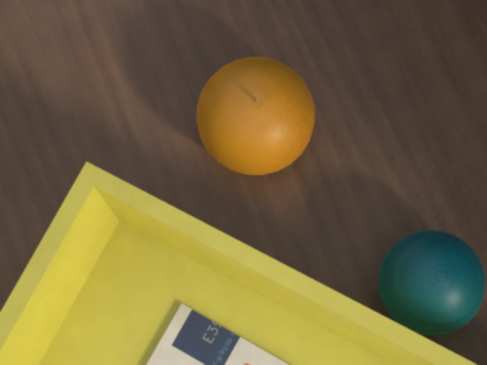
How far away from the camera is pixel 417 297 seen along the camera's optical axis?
1.991 feet

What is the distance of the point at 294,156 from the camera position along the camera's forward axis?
2.114ft

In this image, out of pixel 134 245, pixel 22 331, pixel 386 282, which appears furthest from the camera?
pixel 134 245

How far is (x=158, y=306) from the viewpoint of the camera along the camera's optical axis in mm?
663

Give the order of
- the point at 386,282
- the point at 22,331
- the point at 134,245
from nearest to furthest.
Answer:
the point at 22,331 < the point at 386,282 < the point at 134,245

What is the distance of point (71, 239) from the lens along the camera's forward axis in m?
0.572

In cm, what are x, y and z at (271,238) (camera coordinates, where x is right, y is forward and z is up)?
(1.9, 67.6, -3.8)

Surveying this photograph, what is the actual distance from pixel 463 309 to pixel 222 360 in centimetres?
15.8

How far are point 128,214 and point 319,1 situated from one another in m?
0.217

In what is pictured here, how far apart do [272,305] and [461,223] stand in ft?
0.457

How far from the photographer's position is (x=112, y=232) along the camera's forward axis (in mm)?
672

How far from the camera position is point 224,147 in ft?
2.073

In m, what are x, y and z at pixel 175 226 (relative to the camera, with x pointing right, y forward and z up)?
(-0.038, 0.556, -0.024)

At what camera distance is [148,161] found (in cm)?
68.6

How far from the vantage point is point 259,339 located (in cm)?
65.9

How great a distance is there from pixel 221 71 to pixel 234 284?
141mm

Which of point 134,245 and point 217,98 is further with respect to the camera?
point 134,245

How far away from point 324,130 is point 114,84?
0.149 m

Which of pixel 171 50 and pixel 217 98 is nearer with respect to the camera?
pixel 217 98

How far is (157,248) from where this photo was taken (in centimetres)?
67.1

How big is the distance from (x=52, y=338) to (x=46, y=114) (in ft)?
0.504

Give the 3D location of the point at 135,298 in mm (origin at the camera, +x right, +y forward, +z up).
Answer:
(-71, 664, -77)

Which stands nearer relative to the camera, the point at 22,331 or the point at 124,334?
the point at 22,331
